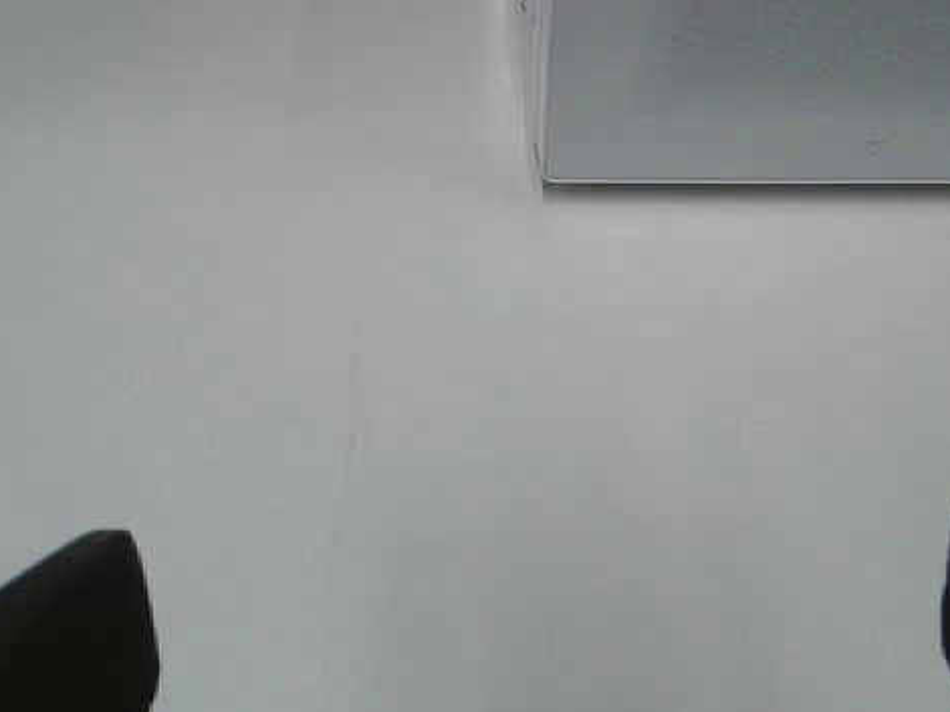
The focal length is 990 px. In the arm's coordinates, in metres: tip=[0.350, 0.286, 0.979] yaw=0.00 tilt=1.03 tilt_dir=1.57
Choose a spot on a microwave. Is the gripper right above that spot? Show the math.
Microwave: pixel (713, 41)
Going straight down, the gripper lands: below the picture
Gap right in the picture ≈ 0.079 m
Gap up in the picture ≈ 0.343 m
Picture right, in the arm's axes = (cos(yaw), sin(yaw)) = (cos(0.00), sin(0.00)) = (1.000, 0.000)
Picture up, in the arm's axes = (-sin(yaw), cos(yaw)) = (0.000, 1.000)
Move = gap right · picture right + gap up · picture up = 0.079 · (1.000, 0.000) + 0.343 · (0.000, 1.000) = (0.079, 0.343) m
Target = tip + move = (0.350, 0.286) + (0.079, 0.343) = (0.429, 0.629) m
Length of the move = √(0.079² + 0.343²) = 0.352 m
Lined up (within 0.02 m)? 0.352 ≥ 0.02, so no
